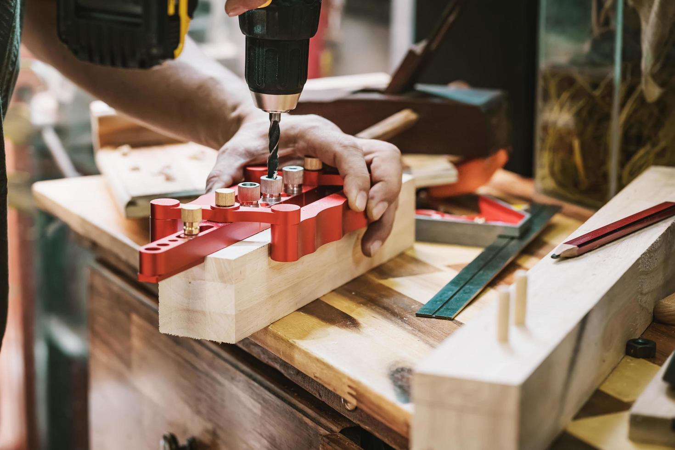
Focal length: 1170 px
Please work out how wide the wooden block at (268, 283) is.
~6.2 cm.
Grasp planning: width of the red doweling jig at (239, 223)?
~6.7 cm.
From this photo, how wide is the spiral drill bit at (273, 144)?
~0.7 cm.
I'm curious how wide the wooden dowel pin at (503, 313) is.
~0.7 cm.
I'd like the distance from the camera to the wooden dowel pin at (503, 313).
~71.2 cm.
